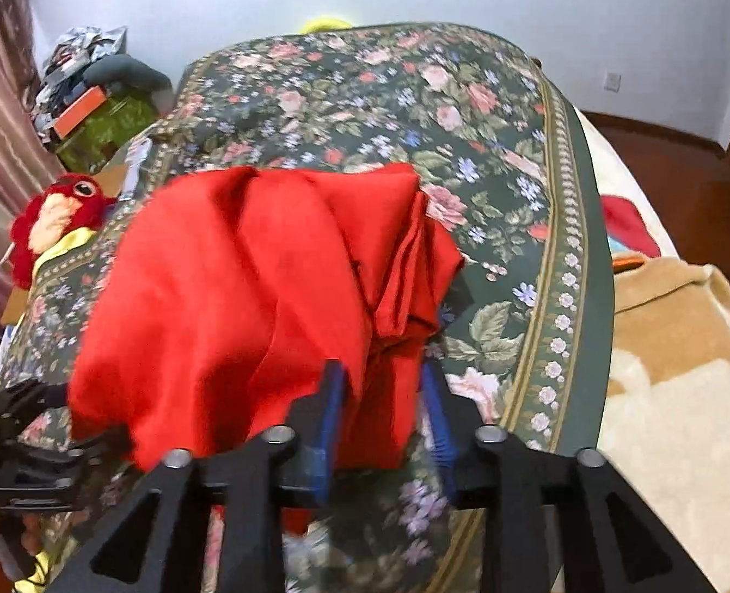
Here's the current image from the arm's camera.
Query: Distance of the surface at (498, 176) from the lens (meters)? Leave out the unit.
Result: 0.276
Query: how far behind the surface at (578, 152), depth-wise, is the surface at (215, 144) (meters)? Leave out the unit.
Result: 0.166
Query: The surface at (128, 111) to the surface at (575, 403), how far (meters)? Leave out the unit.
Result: 1.830
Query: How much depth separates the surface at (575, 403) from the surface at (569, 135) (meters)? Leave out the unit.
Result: 0.174
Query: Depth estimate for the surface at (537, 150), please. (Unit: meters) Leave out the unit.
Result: 0.342
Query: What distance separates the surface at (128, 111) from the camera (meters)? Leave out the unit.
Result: 1.108
